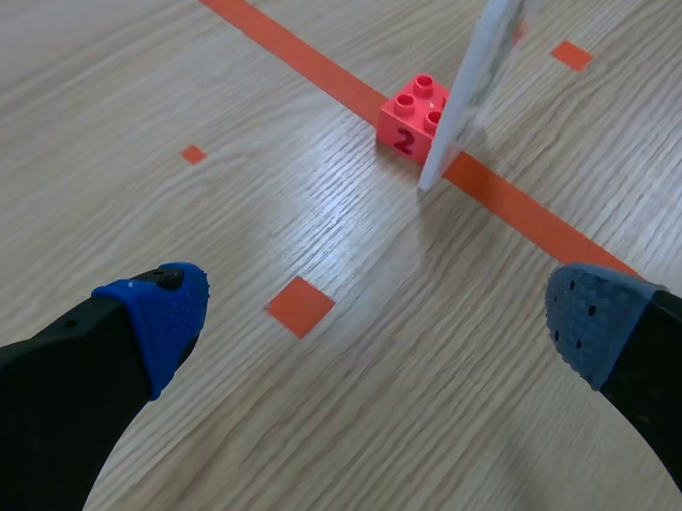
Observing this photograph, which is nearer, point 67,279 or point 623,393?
point 623,393

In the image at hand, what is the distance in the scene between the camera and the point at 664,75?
23.5cm

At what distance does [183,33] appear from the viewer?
23.3cm

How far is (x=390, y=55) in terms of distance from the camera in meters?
0.23

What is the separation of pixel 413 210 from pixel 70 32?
21.0 centimetres

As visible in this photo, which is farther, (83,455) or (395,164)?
(395,164)

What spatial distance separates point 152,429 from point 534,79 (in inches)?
9.64

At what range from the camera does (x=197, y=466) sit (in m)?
0.14

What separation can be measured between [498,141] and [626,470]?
147 mm

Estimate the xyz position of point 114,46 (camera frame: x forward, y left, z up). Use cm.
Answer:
(22.6, 12.1, 11.2)

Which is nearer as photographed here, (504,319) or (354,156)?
(504,319)

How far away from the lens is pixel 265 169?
0.19 meters

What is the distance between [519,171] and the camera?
0.20 meters

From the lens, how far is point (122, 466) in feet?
0.44

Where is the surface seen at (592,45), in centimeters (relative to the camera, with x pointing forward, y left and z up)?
(24.4, -14.6, 12.2)

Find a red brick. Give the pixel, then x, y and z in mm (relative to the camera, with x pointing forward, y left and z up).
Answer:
(414, 113), at (188, -33, 63)

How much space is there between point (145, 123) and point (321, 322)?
0.13 metres

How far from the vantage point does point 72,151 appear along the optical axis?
0.633 ft
